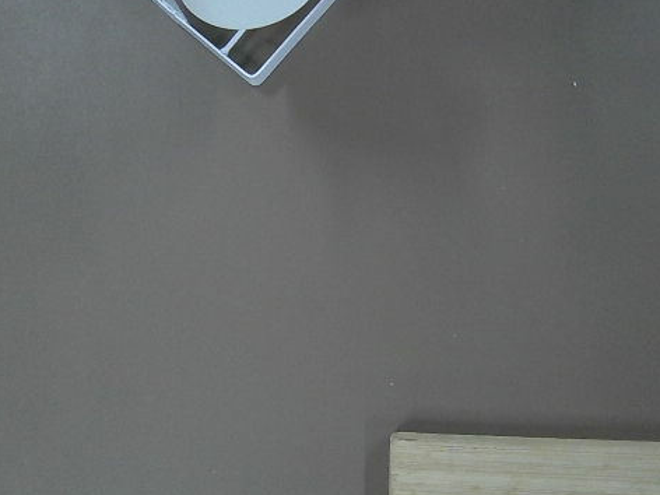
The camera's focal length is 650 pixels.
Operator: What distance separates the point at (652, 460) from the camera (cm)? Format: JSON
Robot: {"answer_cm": 34.4}
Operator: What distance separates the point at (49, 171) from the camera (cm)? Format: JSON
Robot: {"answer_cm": 39.3}
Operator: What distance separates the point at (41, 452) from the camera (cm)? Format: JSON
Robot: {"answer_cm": 37.6}
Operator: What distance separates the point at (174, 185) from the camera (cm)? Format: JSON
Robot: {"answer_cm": 38.8}
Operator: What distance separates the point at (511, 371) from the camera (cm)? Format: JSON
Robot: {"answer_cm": 36.6}
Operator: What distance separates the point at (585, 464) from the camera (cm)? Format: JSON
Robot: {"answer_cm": 34.7}
